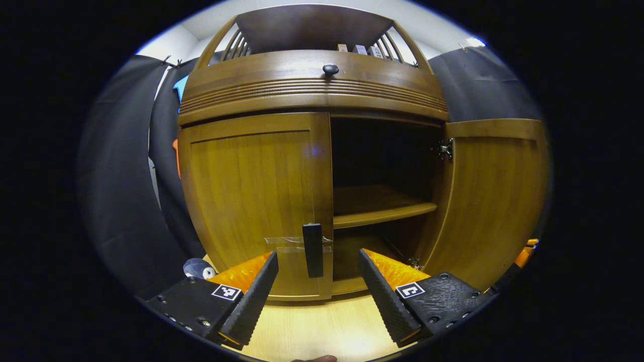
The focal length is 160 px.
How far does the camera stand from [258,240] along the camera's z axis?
26.5 cm

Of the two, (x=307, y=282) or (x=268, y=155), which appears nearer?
(x=268, y=155)

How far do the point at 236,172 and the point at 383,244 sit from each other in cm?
61.1

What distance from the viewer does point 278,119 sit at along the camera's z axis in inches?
8.45

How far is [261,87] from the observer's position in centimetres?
19.7

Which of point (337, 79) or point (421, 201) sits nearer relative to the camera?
point (337, 79)

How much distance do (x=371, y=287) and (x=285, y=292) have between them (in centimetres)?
35.8

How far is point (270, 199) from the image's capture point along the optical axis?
0.814 feet

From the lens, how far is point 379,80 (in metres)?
0.222

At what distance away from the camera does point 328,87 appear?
21.3cm

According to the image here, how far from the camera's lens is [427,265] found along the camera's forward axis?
1.035ft

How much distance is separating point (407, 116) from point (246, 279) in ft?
1.126

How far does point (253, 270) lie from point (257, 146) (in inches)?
7.44

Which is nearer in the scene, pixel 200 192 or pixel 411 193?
pixel 200 192

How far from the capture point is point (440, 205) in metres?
0.294

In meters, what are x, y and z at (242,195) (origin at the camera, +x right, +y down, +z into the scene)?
(-0.128, 0.026, 0.237)

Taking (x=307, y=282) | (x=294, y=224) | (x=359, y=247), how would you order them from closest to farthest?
(x=294, y=224), (x=307, y=282), (x=359, y=247)

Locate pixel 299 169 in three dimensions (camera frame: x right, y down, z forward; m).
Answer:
(-0.034, -0.020, 0.243)

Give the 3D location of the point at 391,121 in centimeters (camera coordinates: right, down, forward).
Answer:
(12.8, -12.5, 25.6)

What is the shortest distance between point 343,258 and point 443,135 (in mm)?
535

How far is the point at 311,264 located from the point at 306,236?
3.06 inches

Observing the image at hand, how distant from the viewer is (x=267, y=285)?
0.097 metres

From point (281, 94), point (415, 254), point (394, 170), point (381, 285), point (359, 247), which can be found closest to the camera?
point (381, 285)
